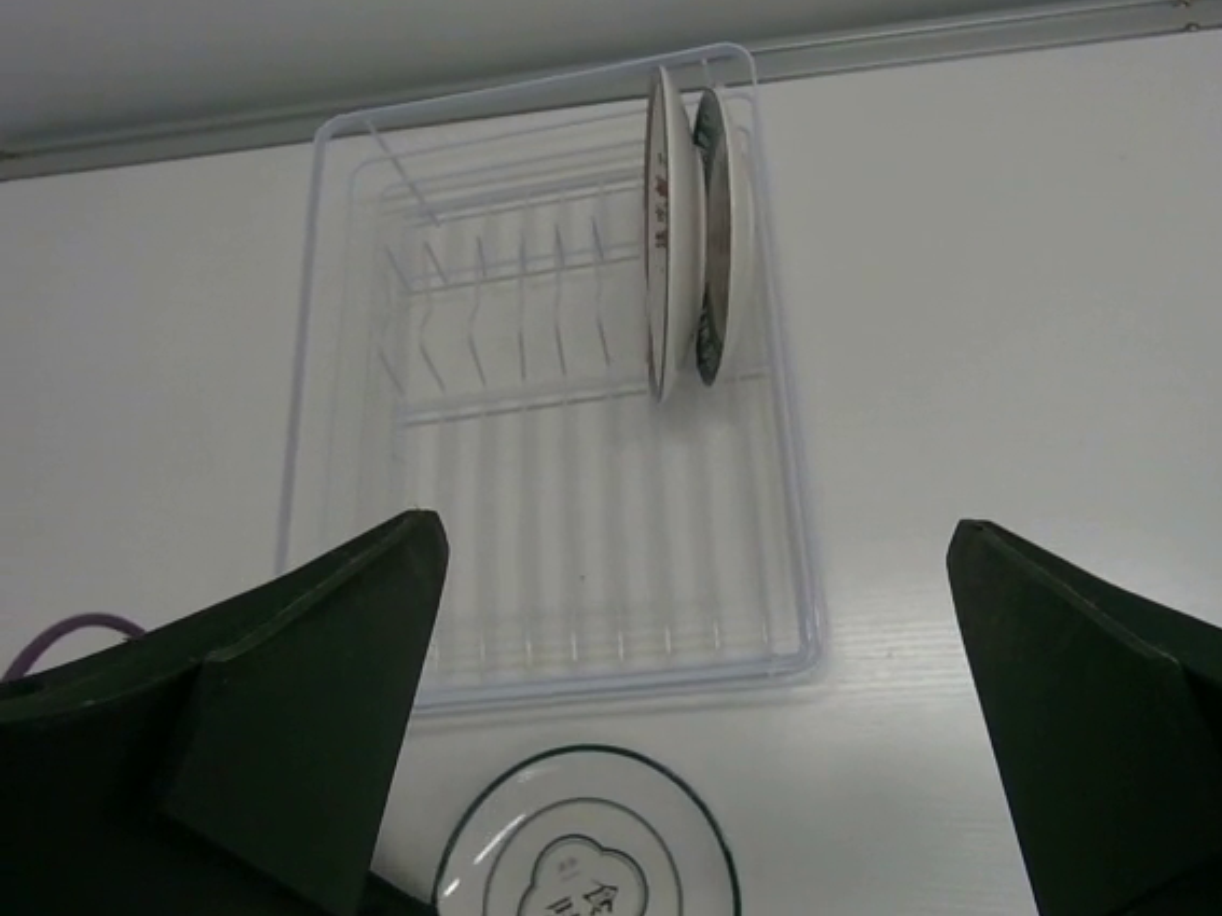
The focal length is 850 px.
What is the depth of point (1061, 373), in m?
0.563
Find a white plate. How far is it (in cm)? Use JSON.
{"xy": [587, 833], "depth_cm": 51.6}
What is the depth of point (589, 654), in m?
0.554
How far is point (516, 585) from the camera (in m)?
0.578
